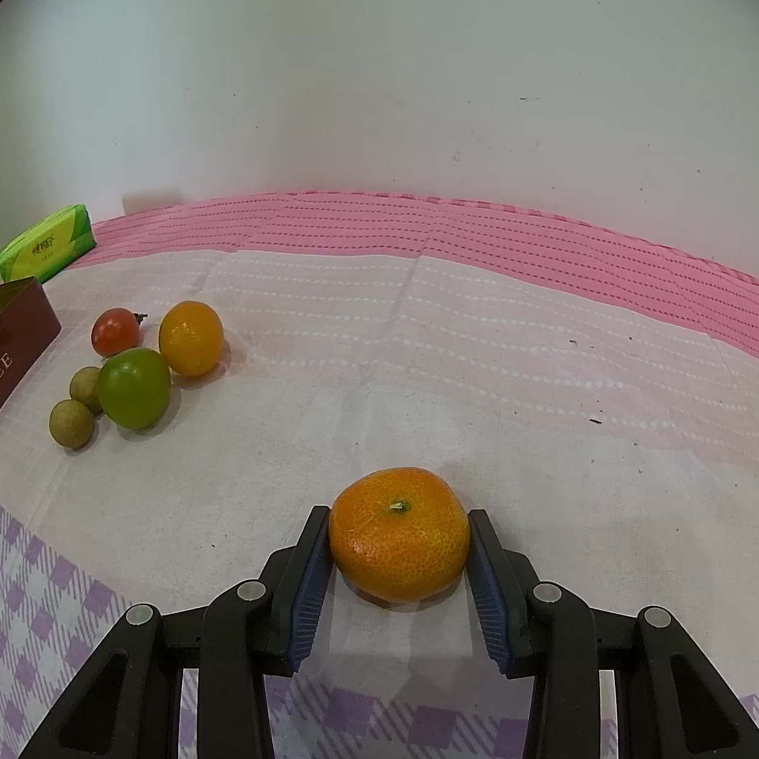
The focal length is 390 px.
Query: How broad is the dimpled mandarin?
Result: 0.039 metres
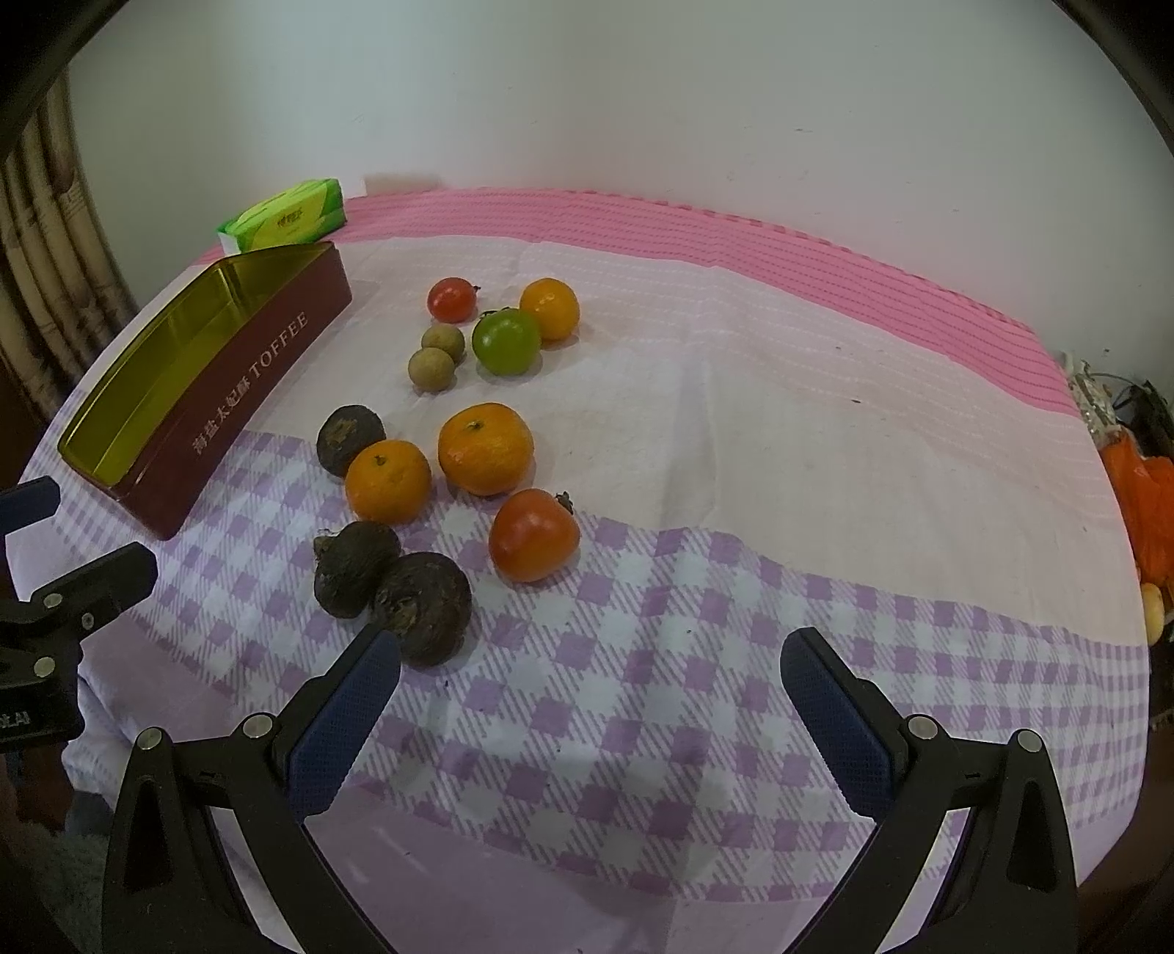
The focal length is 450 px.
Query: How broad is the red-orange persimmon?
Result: 0.031 metres
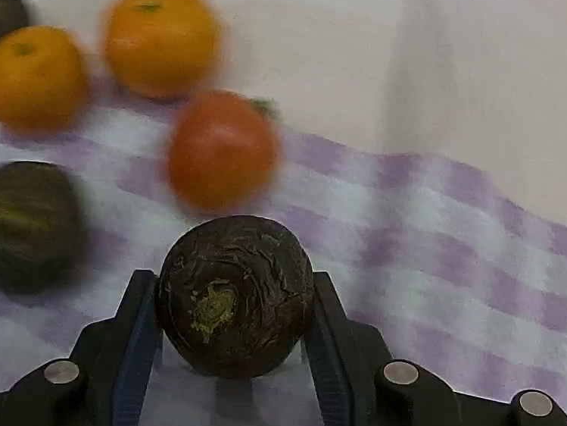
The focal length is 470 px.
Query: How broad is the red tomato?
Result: 0.031 metres
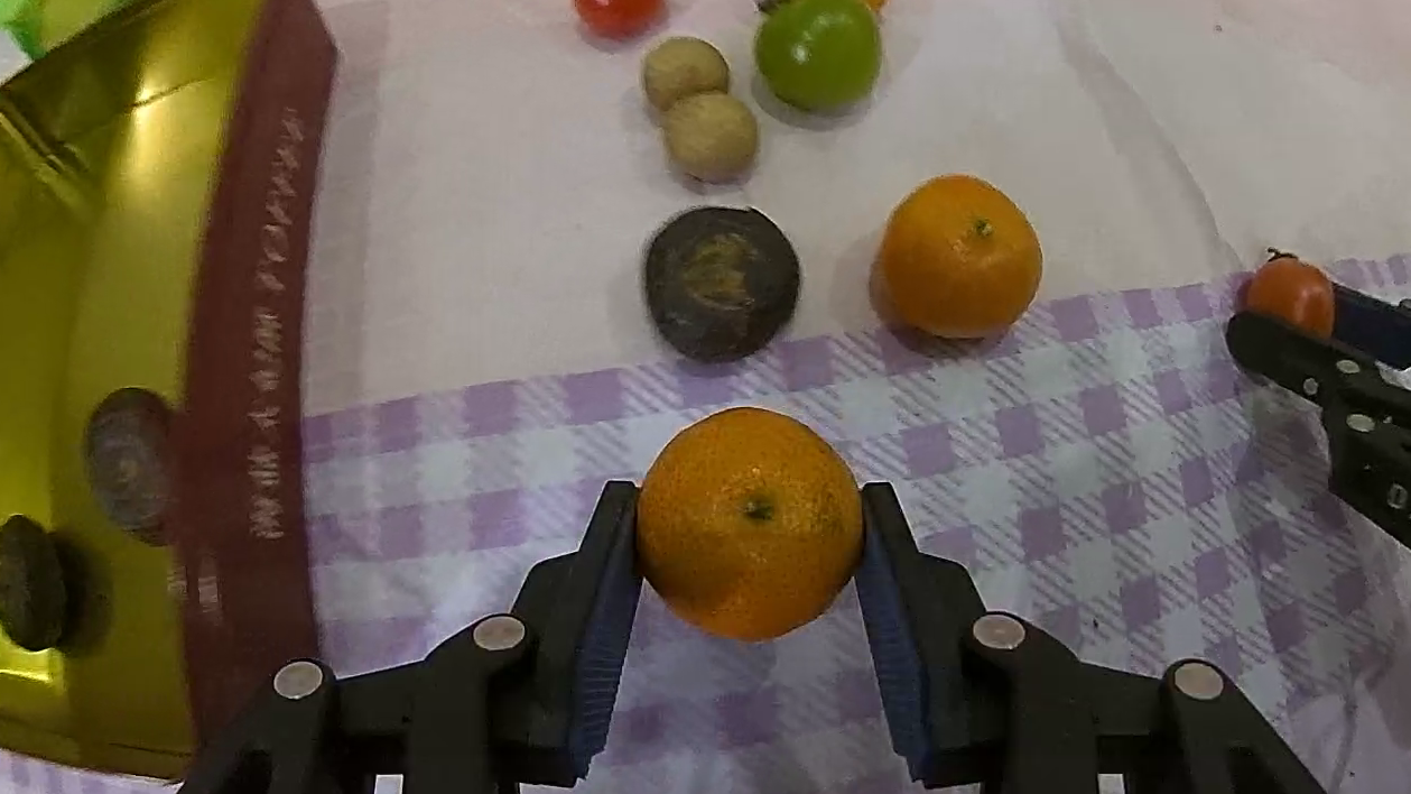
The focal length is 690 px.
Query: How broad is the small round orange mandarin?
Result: 0.036 metres
